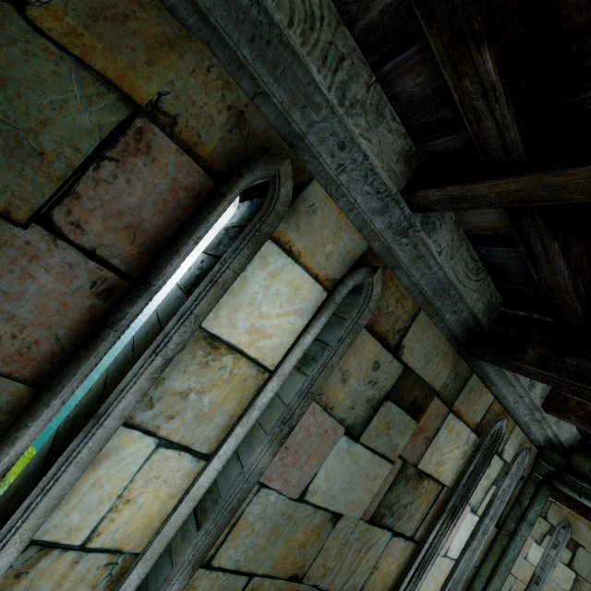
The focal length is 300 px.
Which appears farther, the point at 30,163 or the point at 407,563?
the point at 407,563

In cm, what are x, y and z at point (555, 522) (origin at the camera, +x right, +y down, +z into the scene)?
(799, 697, 909)

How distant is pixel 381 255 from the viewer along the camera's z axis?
2.12 metres

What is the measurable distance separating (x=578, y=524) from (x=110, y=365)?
13.7 m

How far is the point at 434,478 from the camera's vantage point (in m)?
2.99

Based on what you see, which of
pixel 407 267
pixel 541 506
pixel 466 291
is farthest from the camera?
pixel 541 506

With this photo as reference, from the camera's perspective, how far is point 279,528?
7.05ft

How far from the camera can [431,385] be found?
2688mm

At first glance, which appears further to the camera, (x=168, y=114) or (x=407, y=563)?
(x=407, y=563)

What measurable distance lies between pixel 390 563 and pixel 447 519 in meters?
0.86

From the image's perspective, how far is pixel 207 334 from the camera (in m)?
1.64

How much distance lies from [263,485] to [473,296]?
2.15 metres

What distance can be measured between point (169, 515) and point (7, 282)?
149cm

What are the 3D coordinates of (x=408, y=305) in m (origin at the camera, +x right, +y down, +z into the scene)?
(0.90, 0.08, 2.35)

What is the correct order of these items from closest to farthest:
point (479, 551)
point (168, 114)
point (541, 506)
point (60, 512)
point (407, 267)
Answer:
point (168, 114) < point (60, 512) < point (407, 267) < point (479, 551) < point (541, 506)

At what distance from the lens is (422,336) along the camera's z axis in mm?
2502

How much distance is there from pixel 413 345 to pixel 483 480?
2.40m

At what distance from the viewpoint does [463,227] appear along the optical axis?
2.19 metres

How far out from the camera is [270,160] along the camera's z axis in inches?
62.2

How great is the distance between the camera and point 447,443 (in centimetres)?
299

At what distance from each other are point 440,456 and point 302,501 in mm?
1609

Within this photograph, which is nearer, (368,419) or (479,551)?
(368,419)

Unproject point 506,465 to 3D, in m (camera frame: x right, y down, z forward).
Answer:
(2.66, 2.15, 3.72)
